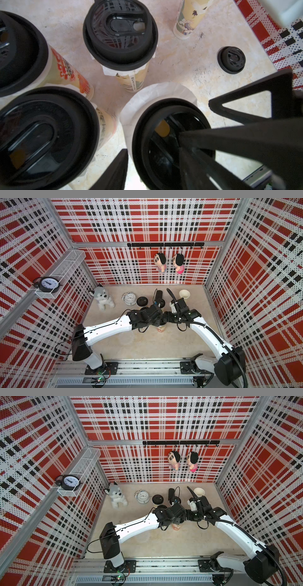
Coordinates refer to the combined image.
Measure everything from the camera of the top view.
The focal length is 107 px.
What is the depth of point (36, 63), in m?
0.11
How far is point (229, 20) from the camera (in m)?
0.39
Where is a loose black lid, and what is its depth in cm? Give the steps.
Position in the image: (231, 60)
Edge pixels: (217, 60), (245, 60)
Span in pixels = 245 - 217 = 28 px
Real span ≈ 8.6 cm
Depth = focal length · real span / span in pixels = 107 · 8.6 / 28 = 32.9 cm
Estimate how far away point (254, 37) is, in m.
0.39
